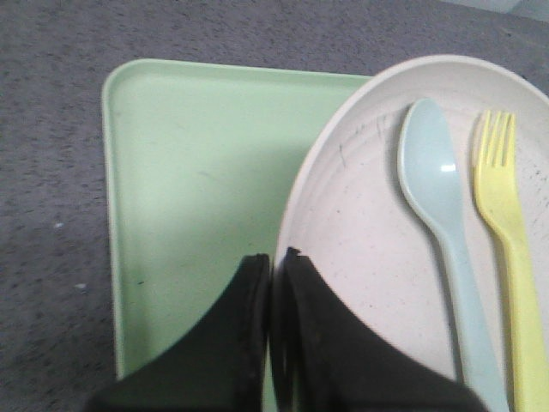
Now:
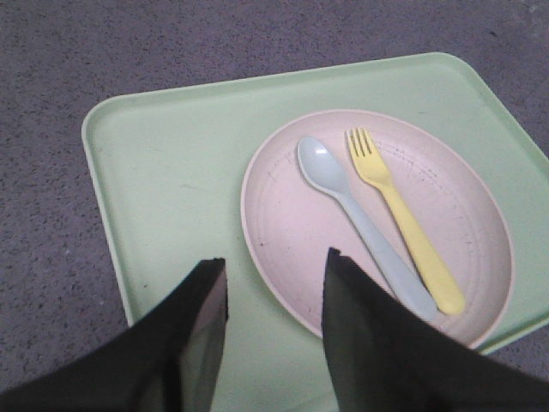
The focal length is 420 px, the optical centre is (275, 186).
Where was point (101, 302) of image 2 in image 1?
[86, 293]
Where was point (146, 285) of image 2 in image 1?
[141, 282]
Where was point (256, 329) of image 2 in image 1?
hidden
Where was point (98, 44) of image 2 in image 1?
out of view
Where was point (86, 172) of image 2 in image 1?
[97, 137]
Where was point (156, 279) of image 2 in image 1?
[155, 275]
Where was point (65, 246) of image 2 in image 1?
[57, 218]
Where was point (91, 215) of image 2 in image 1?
[94, 187]
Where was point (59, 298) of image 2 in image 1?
[41, 276]
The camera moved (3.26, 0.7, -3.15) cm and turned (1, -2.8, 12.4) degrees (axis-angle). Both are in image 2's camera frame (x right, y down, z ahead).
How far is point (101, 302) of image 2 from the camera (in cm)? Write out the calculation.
Same point in image 1: (86, 293)
Lens distortion: small
Corrected for the turn = (86, 293) rotated by (-1, 2.8, -12.4) degrees = (137, 334)
Shift in x = 137 - 101 = 36 px
Pixels from centre = 137 - 275 = -138 px
Depth = (focal length * move right - pixels from centre * move ahead) / shift = (420 * 3.26 - (-138) * (-3.15)) / 36 = (1369.2 - 434.7) / 36 = 934.5 / 36 = 26.0 cm
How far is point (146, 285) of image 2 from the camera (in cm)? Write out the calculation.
Same point in image 1: (141, 282)
Lens distortion: small
Corrected for the turn = (141, 282) rotated by (-1, 2.8, -12.4) degrees = (187, 313)
Shift in x = 187 - 146 = 41 px
Pixels from centre = 187 - 275 = -88 px
Depth = (focal length * move right - pixels from centre * move ahead) / shift = (420 * 3.26 - (-88) * (-3.15)) / 41 = (1369.2 - 277.2) / 41 = 1092 / 41 = 26.6 cm
